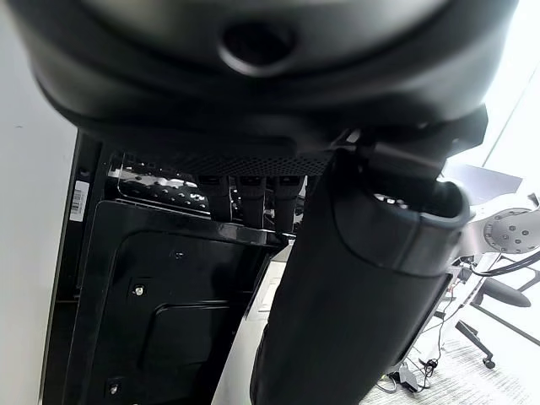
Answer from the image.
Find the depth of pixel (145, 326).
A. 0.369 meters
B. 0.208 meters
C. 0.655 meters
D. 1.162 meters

B

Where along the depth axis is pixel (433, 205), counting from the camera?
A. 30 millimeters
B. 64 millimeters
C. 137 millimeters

B

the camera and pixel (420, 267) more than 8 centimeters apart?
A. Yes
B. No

B

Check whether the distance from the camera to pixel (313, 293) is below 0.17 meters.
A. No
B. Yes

B

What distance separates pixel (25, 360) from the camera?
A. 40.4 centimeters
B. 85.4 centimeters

A

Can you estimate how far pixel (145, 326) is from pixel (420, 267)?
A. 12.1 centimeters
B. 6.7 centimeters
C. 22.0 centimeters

C

